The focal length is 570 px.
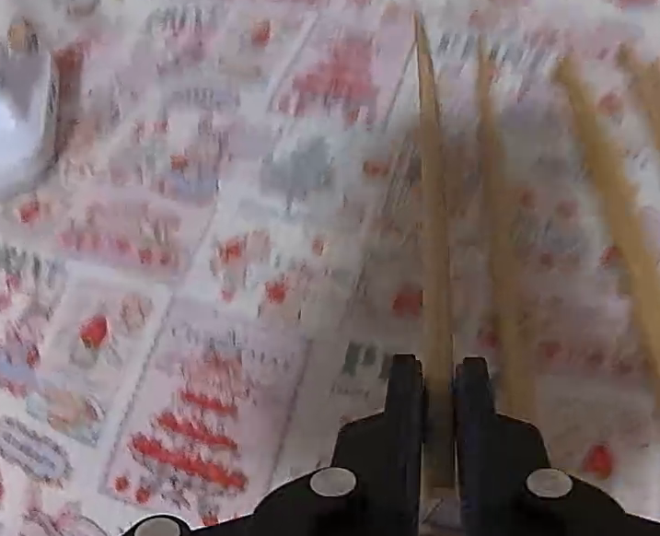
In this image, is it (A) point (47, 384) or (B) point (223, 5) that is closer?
(A) point (47, 384)

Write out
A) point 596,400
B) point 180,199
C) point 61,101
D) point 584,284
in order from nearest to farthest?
point 596,400, point 584,284, point 180,199, point 61,101

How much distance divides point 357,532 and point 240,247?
0.144m

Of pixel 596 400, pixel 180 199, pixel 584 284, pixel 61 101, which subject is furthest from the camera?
pixel 61 101

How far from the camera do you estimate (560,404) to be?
166 mm

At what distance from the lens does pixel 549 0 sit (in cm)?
26.3

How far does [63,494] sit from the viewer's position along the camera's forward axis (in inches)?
6.41

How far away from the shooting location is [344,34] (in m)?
0.263

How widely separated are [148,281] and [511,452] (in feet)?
0.500

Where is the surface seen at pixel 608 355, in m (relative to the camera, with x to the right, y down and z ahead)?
(0.092, 0.031, 0.172)

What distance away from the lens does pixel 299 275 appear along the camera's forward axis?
0.196 meters

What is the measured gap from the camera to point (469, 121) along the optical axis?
22.8cm

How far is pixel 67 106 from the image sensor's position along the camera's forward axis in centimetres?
26.8

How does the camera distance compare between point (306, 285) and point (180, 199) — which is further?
point (180, 199)

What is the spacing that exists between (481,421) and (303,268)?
0.116 m

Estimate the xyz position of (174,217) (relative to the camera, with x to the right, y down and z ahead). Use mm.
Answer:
(-61, -18, 213)

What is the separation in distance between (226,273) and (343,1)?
16.8 cm

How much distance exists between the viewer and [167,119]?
0.244 metres

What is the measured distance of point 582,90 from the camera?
0.235 meters

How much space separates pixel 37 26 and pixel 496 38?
1.035 ft

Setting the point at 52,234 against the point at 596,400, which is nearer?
the point at 596,400

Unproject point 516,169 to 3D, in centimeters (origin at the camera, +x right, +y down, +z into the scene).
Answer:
(7.4, -3.9, 21.4)

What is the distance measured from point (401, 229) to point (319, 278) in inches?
1.38
